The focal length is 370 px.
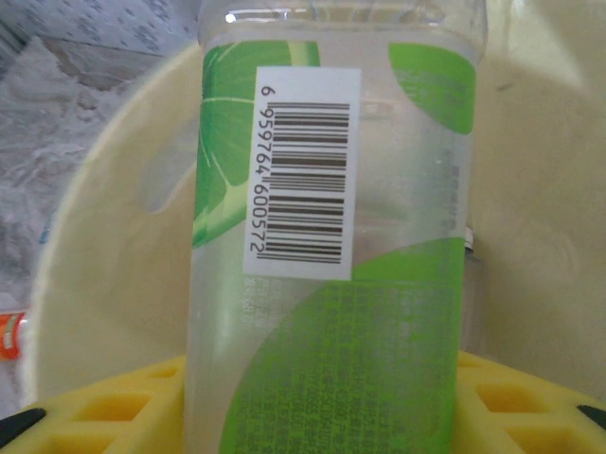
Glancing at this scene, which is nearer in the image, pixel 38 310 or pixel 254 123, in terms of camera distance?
pixel 254 123

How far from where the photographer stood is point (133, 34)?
568 mm

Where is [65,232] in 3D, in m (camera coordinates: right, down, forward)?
(-0.097, 0.002, 0.150)

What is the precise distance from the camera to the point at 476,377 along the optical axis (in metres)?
0.07

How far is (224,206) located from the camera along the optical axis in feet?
0.20

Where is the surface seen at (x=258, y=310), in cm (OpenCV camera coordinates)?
(-0.7, 1.3, 5.9)

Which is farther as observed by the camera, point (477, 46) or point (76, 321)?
point (76, 321)

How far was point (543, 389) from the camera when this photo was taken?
0.224 feet

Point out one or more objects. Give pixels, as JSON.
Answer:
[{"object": "clear green-labelled plastic bottle", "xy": [331, 235]}]

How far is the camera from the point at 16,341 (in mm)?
395

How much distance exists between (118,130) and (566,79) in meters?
0.20

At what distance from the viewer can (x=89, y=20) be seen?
570 millimetres

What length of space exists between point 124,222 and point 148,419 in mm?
137

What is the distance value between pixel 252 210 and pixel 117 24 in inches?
25.40

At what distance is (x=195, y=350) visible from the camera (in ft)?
0.21

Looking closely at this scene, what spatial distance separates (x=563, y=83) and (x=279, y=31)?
16.1 centimetres

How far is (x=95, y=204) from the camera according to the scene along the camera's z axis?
6.33 inches
